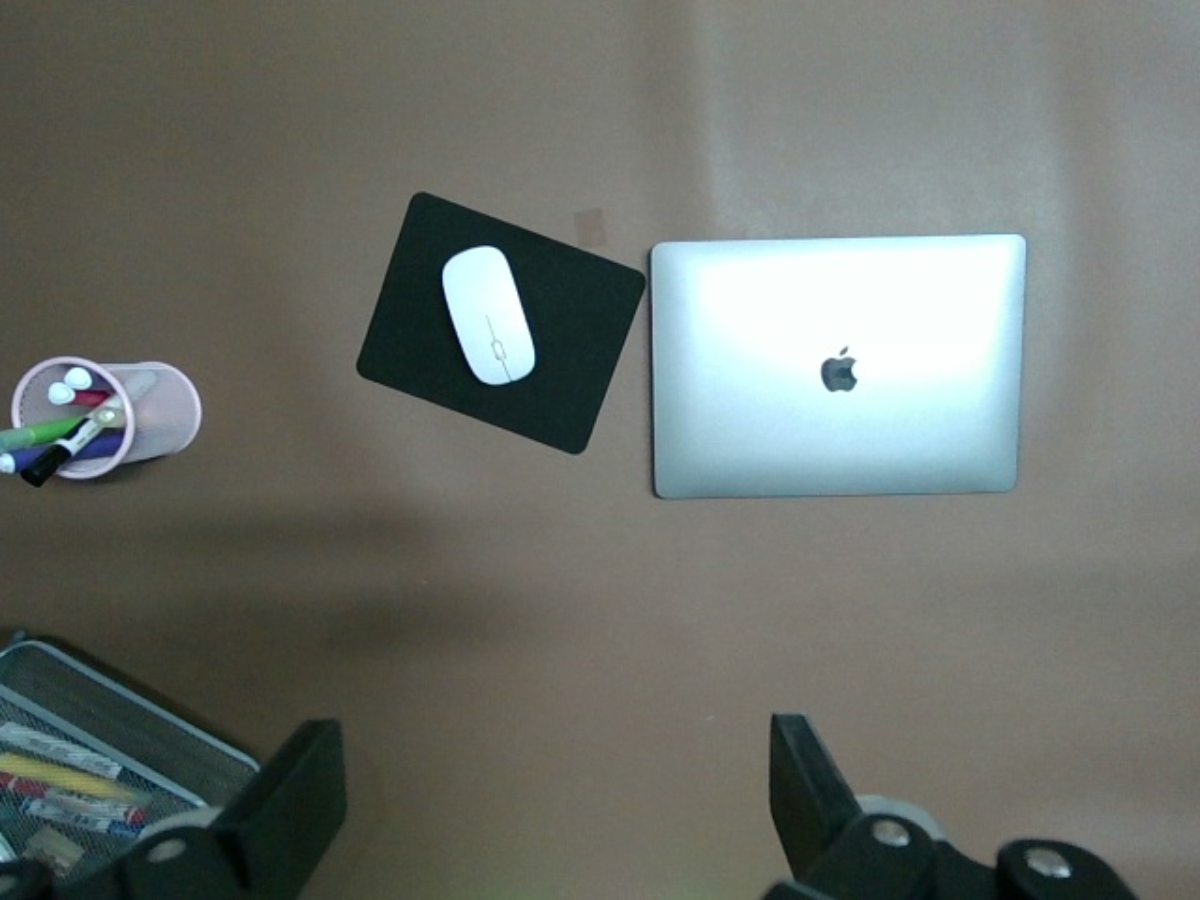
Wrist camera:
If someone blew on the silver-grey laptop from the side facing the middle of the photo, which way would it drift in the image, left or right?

Right.

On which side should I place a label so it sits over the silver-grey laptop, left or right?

Right.

